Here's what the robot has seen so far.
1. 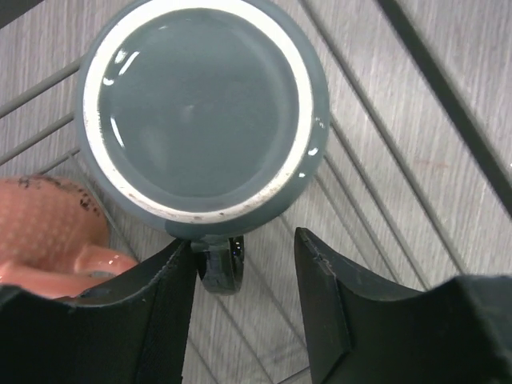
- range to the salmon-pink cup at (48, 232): 13.8 centimetres
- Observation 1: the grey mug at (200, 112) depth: 10.0 centimetres
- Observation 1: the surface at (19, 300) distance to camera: 3.5 centimetres
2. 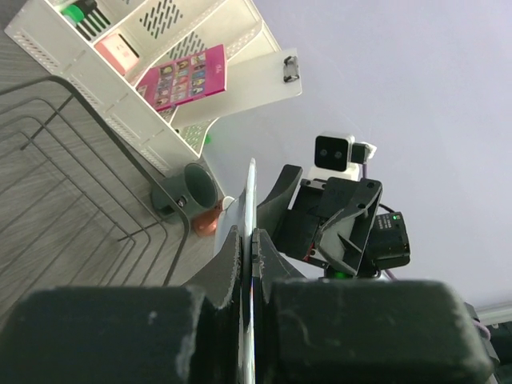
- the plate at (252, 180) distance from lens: 16.2 centimetres
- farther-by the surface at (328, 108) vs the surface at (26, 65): 29.3 centimetres
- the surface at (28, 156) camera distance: 40.1 centimetres
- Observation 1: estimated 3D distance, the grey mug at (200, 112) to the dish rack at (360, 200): 14.3 centimetres
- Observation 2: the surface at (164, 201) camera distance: 54.9 centimetres
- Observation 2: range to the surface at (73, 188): 44.0 centimetres
